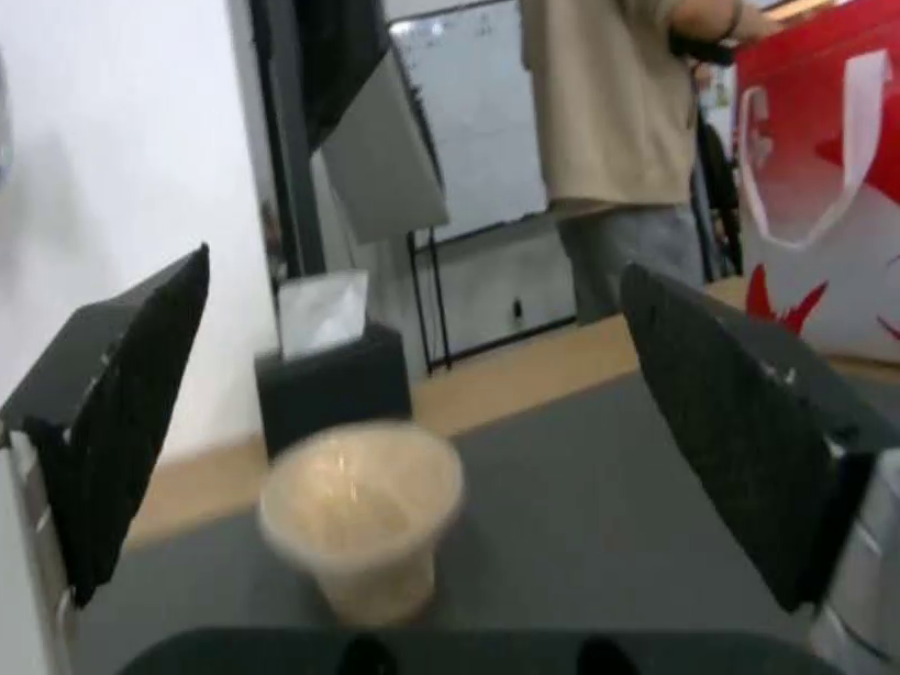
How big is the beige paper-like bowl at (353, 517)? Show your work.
Real span ≈ 15.5 cm
Edges: (326, 600), (387, 420)
Span in the image = √((387 − 326)² + (600 − 420)²) = 190 px
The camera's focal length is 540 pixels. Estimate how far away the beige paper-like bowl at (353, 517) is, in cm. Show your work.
Distance = focal length × real span ÷ span in the image = 540 × 15.5 ÷ 190 = 44.1 cm
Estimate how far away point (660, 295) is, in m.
0.109
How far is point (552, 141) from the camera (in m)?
1.333
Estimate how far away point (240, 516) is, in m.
0.583
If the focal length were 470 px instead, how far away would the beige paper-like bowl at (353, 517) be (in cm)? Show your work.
Distance = focal length × real span ÷ span in the image = 470 × 15.5 ÷ 190 = 38.3 cm
